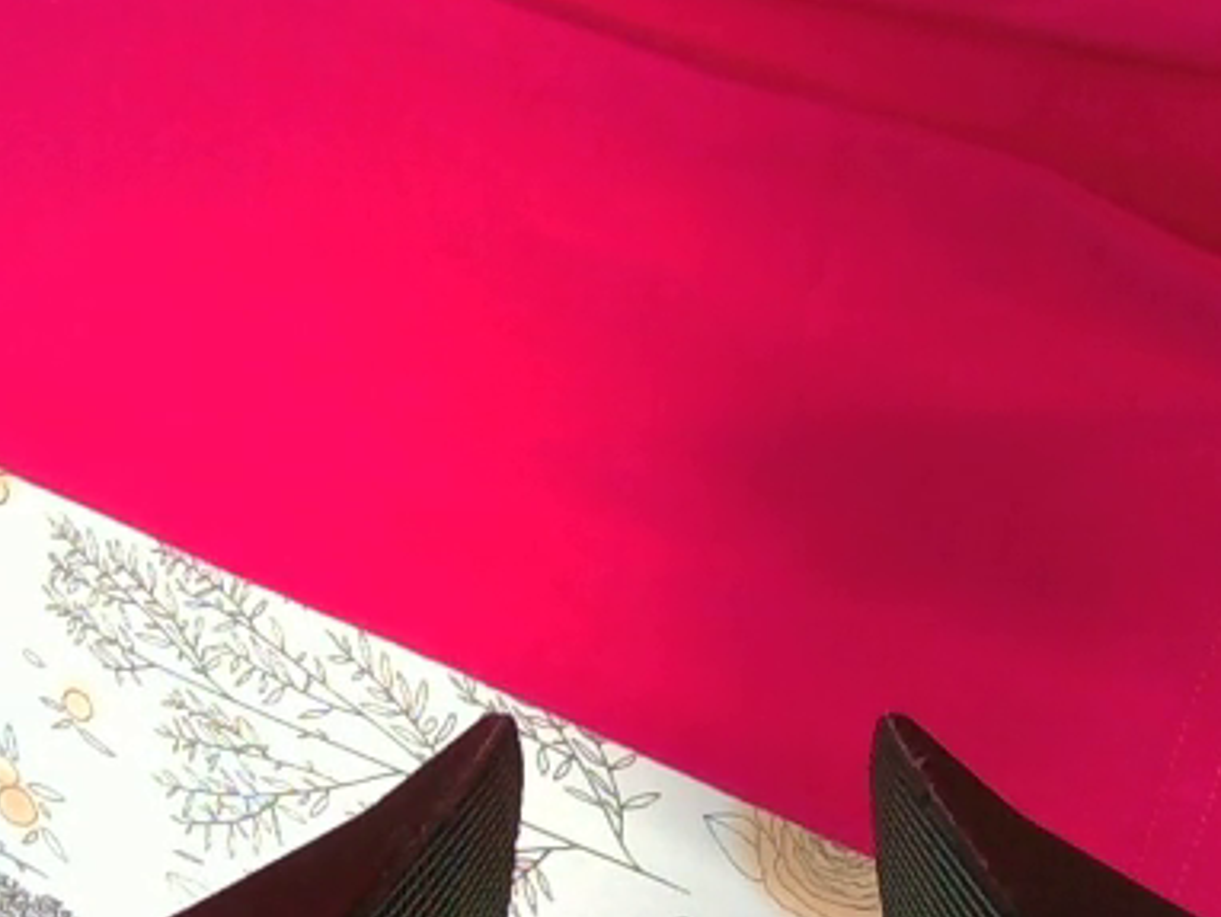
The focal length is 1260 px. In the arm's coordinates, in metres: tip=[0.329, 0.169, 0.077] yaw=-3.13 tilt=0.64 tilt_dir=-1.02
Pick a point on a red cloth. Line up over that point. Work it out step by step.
Red cloth: pixel (755, 276)
Spot straight below the gripper: (834, 577)
Gap right in the picture ≈ -0.013 m
Gap up in the picture ≈ 0.048 m
Picture right, in the arm's axes = (cos(yaw), sin(yaw)) = (cos(-3.13), sin(-3.13)) = (-1.000, -0.012)
Picture up, in the arm's axes = (-sin(yaw), cos(yaw)) = (0.012, -1.000)
Move = gap right · picture right + gap up · picture up = -0.013 · (-1.000, -0.012) + 0.048 · (0.012, -1.000) = (0.014, -0.048) m
Goal = tip + move = (0.329, 0.169) + (0.014, -0.048) = (0.343, 0.121) m
Distance to move = √(0.014² + (-0.048)²) = 0.050 m
Lined up already (within 0.02 m)? 0.050 ≥ 0.02, so no
